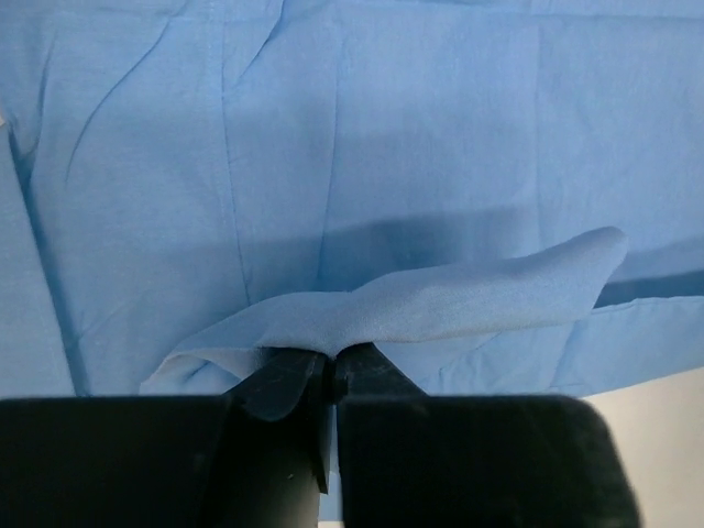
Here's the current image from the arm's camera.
Quick one: depth of the surface at (209,135)? Round it.
~0.23 meters
Of the surface at (397,249) and the surface at (308,475), which one is farther from the camera?
the surface at (397,249)
Is the separation between the surface at (180,73) and the camera under 0.1 meters? (yes/no)
no
Camera distance of the surface at (22,96)? Round it.
~0.21 meters
What's the range from the camera to the surface at (299,263)? Round it.
~0.25 meters
camera to the surface at (421,179) distance pls
Round it.
~0.26 meters
